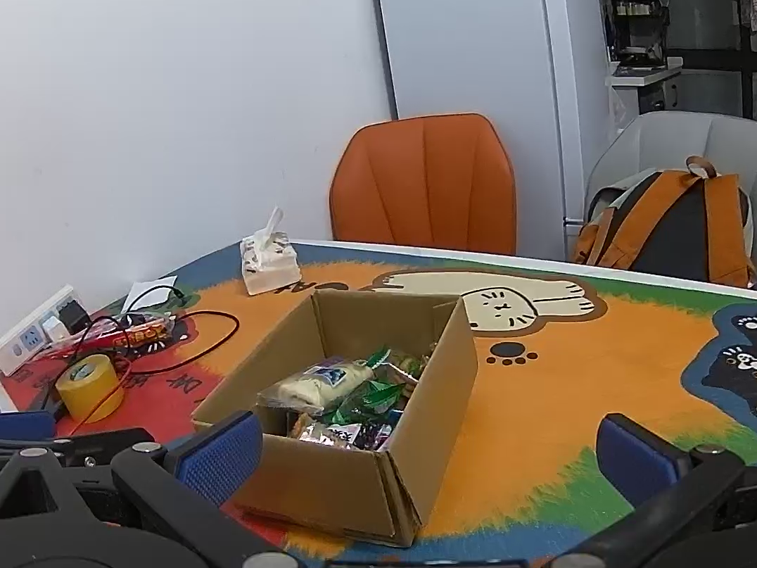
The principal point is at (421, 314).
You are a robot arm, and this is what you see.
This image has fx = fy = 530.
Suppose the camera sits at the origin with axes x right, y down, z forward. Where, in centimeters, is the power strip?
(-64.5, 7.9, 67.5)

